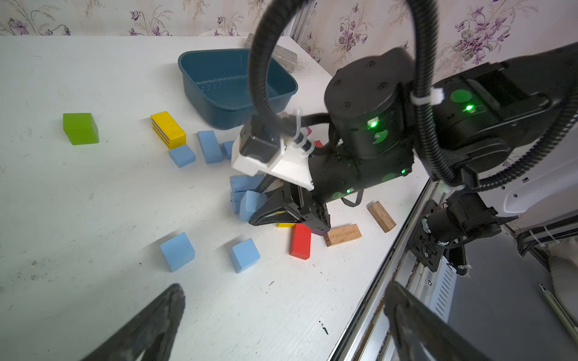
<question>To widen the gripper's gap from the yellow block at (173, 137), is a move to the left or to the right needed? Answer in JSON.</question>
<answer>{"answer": "right"}</answer>
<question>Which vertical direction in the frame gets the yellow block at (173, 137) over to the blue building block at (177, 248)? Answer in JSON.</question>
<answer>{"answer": "down"}</answer>
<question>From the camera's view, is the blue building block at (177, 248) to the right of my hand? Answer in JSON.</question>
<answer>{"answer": false}</answer>
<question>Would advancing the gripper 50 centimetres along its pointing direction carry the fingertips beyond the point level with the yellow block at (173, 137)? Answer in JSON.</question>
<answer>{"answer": true}</answer>
